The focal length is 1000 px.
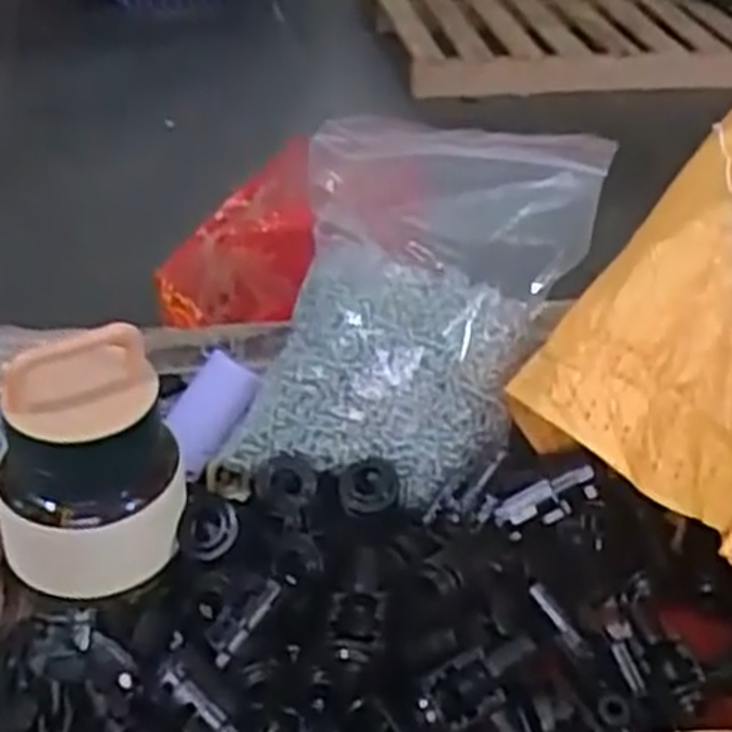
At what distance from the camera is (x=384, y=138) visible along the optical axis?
1.571 ft

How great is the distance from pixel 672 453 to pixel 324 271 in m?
0.19

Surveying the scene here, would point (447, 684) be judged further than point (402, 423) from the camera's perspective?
No

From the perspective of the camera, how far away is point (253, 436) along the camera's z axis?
1.595 ft

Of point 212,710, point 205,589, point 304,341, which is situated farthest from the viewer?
point 304,341

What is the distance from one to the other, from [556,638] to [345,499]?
0.11m

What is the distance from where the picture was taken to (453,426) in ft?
1.55

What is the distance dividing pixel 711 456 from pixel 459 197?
182mm

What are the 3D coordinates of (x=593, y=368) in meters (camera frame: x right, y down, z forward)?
(0.101, 0.001, 0.441)

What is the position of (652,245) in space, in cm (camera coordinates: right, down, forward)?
(13.1, -5.5, 45.1)

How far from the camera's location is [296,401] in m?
0.48

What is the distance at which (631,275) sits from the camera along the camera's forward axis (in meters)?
0.45

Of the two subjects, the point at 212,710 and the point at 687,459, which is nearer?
the point at 212,710

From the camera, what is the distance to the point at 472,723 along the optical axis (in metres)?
0.40

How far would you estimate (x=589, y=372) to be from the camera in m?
0.44

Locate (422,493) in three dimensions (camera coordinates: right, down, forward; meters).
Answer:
(0.027, 0.061, 0.483)

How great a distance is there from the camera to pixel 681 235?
448 millimetres

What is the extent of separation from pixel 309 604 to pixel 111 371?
13.0 centimetres

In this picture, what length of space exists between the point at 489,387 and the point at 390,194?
110mm

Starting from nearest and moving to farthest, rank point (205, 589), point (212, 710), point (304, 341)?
point (212, 710), point (205, 589), point (304, 341)

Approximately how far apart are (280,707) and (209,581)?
0.06 m

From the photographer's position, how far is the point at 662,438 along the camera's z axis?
1.462ft
